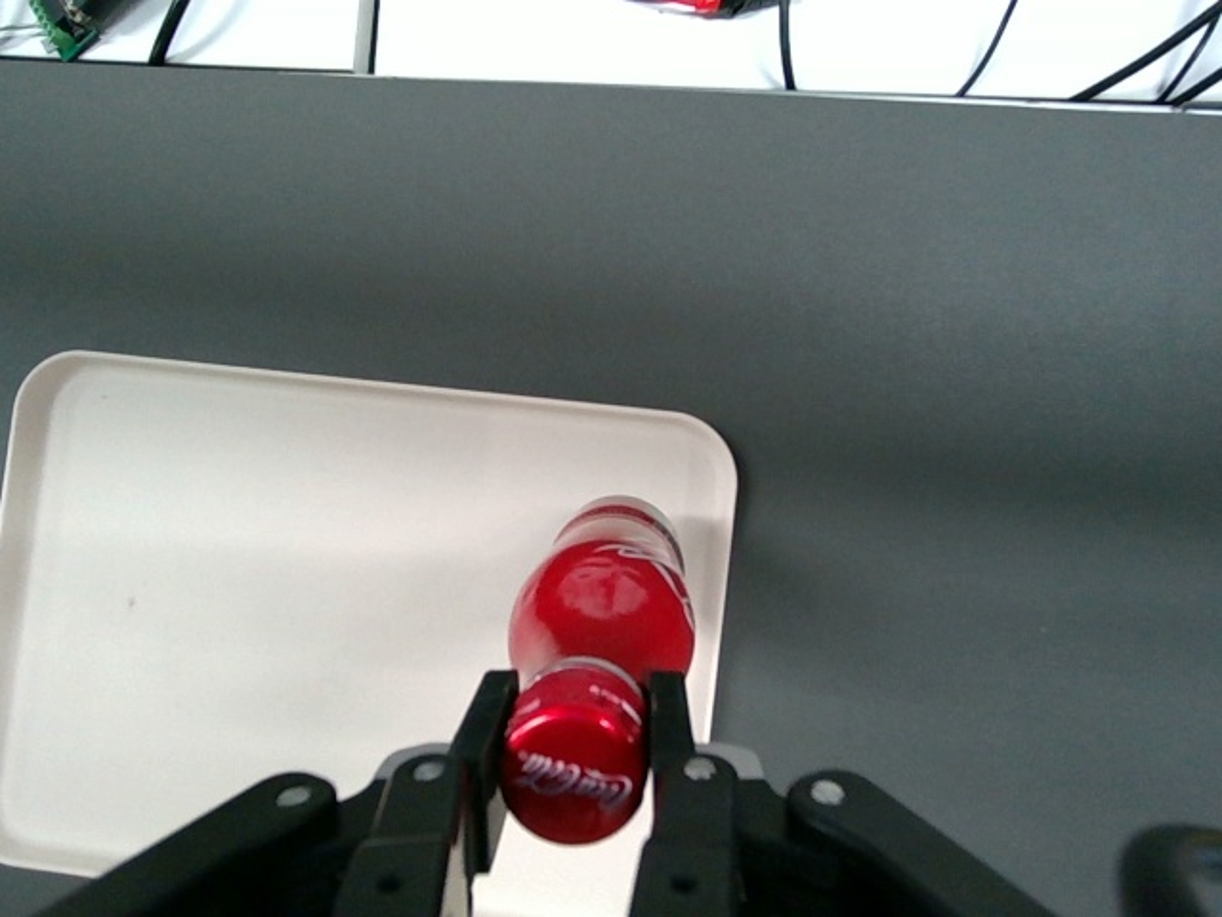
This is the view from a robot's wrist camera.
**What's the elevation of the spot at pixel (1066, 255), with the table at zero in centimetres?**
0.0

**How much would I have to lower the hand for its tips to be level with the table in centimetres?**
21.3

